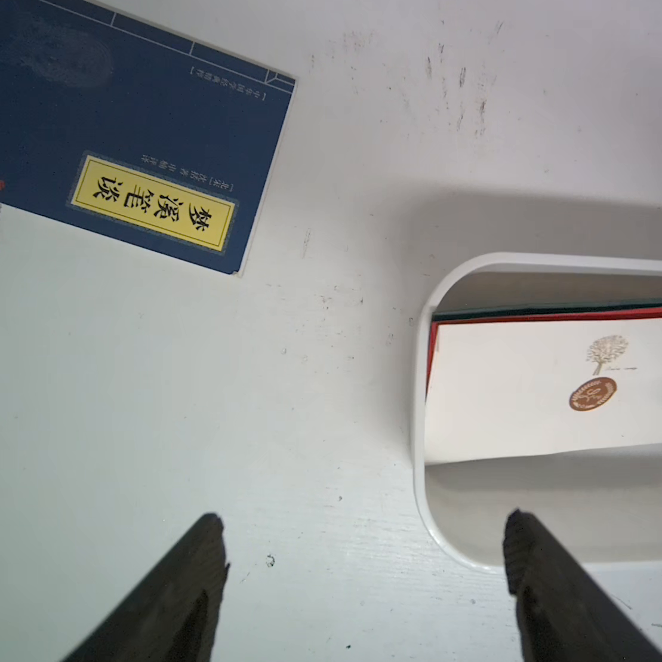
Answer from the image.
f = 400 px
**Question:** how much up/down does the arm need to go, in the tool frame, to face the dark blue book at (108, 132) straight on
(in centimetres) Use signs: + is up.
**Answer:** +6.6

**Question:** What's the left-right separation from the fingertips to the cream envelope at (582, 399) in centimetres? Use signs: + is right.
**Answer:** +12.5

**Question:** Looking at the image, how far left or right of the fingertips is the dark blue book at (108, 132) in centimetres? Positive means right.
**Answer:** -16.6

**Question:** Guess how far the cream envelope at (582, 399) is from the lens. (in centimetres)
**Answer:** 24.1

**Question:** How far does the hand have to reach forward to get level with the dark blue book at (108, 132) in centimetres?
**Answer:** 20.5

